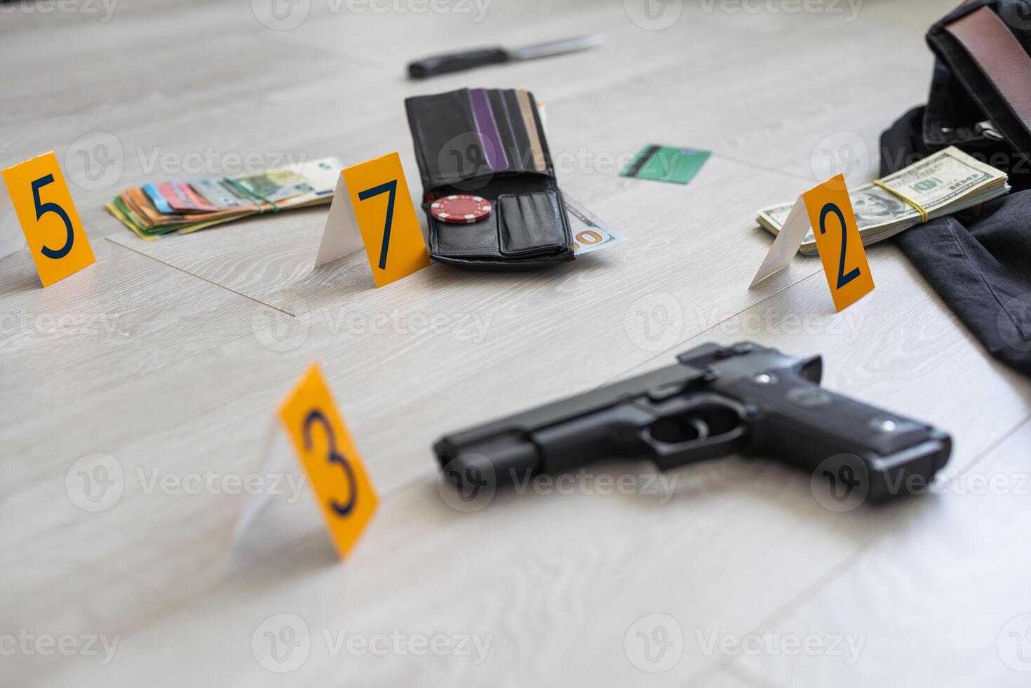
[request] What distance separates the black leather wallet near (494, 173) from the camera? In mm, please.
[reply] 913 mm.
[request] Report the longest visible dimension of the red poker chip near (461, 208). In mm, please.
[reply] 36 mm.
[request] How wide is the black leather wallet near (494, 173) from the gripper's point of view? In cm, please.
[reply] 8.6 cm.
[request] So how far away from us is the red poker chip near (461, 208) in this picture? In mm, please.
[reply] 883 mm.
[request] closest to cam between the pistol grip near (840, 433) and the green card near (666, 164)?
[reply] The pistol grip.
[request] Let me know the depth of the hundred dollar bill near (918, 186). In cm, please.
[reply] 90.4 cm.
